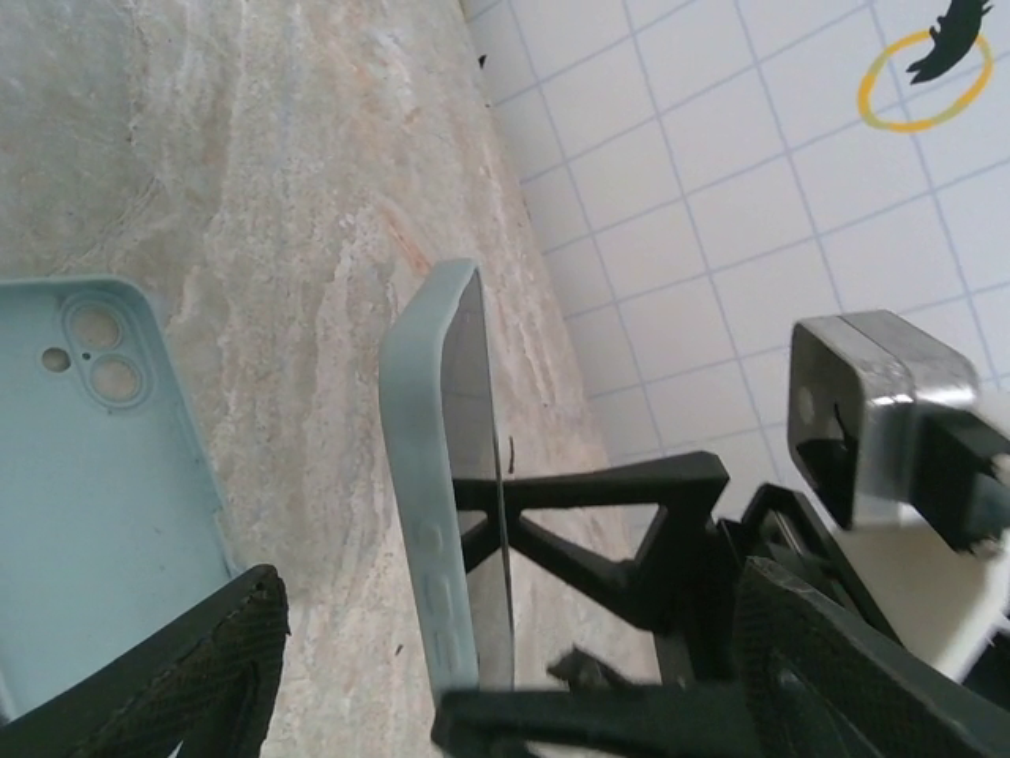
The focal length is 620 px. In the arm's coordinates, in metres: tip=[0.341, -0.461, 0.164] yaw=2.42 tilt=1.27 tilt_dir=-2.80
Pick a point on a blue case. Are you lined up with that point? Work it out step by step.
Blue case: pixel (111, 496)
Going straight down, the gripper lands at: (49, 653)
Error right in the picture ≈ 0.003 m
Error up in the picture ≈ 0.045 m
Picture right, in the arm's axes = (cos(yaw), sin(yaw)) = (cos(2.42), sin(2.42)) = (-0.751, 0.661)
Picture up, in the arm's axes = (-sin(yaw), cos(yaw)) = (-0.661, -0.751)
Move = error right · picture right + error up · picture up = 0.003 · (-0.751, 0.661) + 0.045 · (-0.661, -0.751) = (-0.032, -0.032) m
Target = tip + move = (0.341, -0.461) + (-0.032, -0.032) = (0.309, -0.493) m
Length of the move = √((-0.032)² + (-0.032)²) = 0.045 m
Lined up (within 0.02 m)? 0.045 ≥ 0.02, so no
